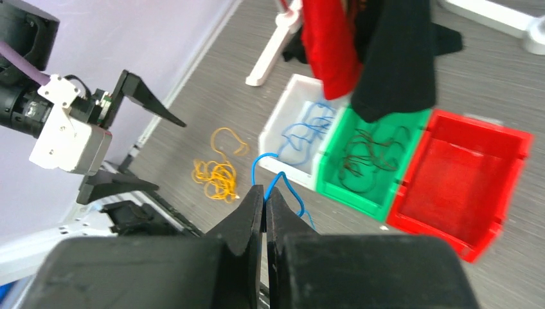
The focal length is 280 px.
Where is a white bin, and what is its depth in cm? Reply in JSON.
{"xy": [274, 128], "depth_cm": 51.2}
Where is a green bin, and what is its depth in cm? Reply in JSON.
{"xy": [350, 193], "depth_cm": 44.5}
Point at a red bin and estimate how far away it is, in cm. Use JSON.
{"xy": [449, 222], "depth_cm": 41.7}
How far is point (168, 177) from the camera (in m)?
0.65
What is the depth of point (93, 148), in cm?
22.8
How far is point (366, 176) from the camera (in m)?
0.48
